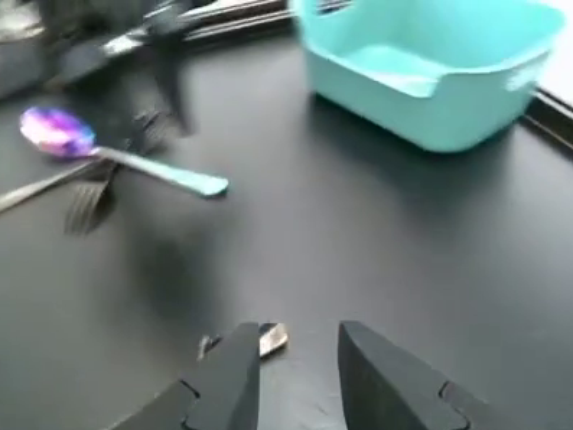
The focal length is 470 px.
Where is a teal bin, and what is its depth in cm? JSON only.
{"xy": [427, 64], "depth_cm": 47.2}
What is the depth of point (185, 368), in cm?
27.0
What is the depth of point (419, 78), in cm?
45.5
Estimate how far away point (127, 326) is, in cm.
29.2
